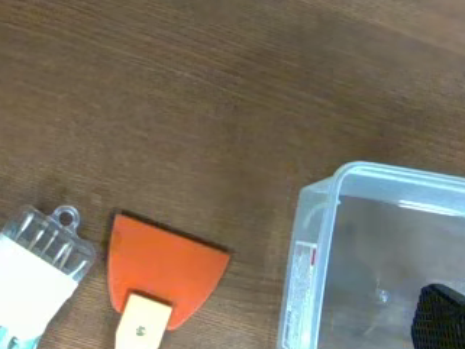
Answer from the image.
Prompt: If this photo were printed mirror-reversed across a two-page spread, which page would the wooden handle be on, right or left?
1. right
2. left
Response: 1

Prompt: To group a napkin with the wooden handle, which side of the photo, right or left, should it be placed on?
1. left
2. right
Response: 1

